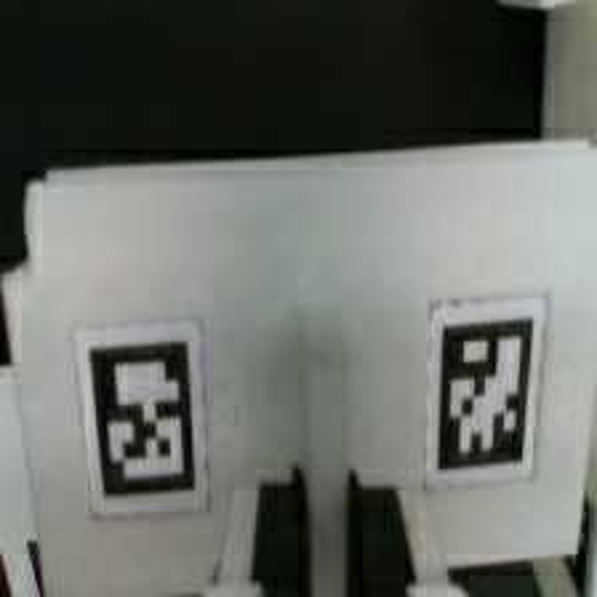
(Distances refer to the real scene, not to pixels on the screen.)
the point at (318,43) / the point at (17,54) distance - 11 centimetres
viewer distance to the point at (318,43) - 14 centimetres
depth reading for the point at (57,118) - 15 centimetres
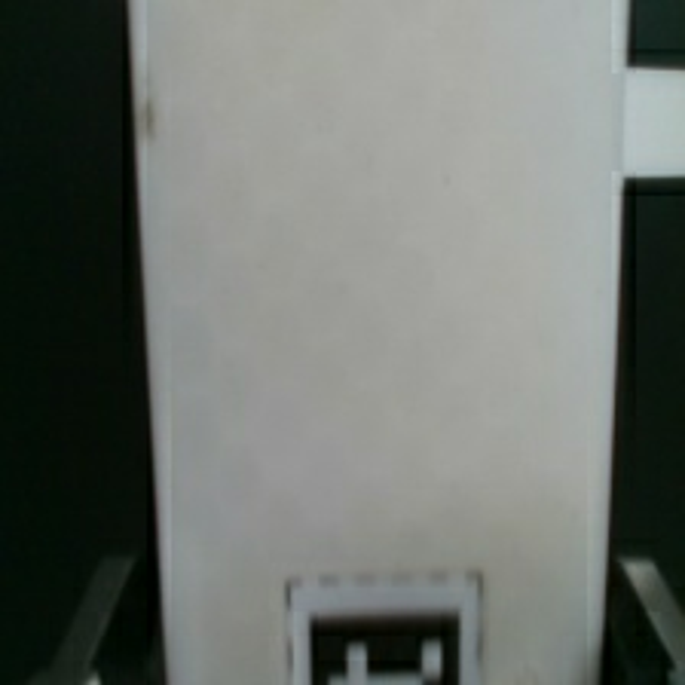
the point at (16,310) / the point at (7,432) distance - 3 centimetres
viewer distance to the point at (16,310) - 21 centimetres
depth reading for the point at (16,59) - 20 centimetres
